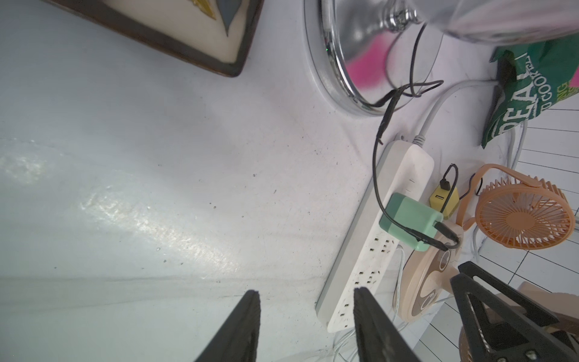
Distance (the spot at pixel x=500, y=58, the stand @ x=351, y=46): 33.3 cm
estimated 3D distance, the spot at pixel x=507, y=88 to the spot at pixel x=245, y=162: 42.0 cm
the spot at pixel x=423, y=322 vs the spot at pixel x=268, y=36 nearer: The spot at pixel x=268, y=36
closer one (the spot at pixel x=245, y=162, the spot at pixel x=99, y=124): The spot at pixel x=99, y=124
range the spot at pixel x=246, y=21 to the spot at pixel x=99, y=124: 9.2 cm
